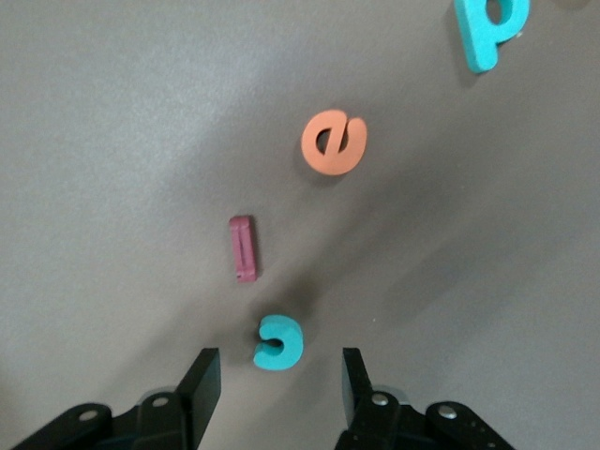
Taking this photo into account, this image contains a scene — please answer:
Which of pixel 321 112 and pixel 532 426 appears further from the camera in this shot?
pixel 532 426

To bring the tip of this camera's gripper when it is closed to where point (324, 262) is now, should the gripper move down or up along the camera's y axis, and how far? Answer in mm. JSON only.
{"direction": "up", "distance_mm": 48}

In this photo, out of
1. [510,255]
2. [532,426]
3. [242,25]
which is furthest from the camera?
[532,426]

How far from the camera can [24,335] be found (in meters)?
0.160

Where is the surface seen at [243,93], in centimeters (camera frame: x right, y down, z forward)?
(-2.4, -5.4, 14.3)

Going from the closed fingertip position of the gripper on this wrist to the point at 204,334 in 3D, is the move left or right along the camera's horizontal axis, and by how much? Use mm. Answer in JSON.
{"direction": "left", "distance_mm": 35}

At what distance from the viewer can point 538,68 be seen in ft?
0.489

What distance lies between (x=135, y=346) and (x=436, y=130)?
0.164 metres

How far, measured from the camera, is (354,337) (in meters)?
0.173

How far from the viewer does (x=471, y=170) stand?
15.7 cm

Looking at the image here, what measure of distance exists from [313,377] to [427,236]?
3.40 inches

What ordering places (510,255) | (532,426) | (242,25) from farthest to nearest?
(532,426) > (510,255) > (242,25)

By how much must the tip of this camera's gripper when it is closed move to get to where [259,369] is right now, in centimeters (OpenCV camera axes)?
(-1.1, 0.5, 0.9)

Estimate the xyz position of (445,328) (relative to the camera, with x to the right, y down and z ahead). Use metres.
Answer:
(0.069, 0.048, 0.175)

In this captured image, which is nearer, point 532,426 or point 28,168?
point 28,168

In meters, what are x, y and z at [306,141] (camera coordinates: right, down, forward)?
(0.001, -0.035, 0.143)

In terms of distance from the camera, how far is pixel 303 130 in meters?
0.148

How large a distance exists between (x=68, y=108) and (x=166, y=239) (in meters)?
0.063

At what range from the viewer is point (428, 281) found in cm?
16.8

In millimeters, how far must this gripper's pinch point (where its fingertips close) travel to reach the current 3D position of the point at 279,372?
12

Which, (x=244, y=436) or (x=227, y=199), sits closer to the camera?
(x=227, y=199)

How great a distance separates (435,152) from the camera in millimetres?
154

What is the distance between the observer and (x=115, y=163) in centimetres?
14.6

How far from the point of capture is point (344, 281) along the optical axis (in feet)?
0.542

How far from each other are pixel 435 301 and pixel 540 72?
0.108 m

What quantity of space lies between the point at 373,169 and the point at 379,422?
0.314 feet

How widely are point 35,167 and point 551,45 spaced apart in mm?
214
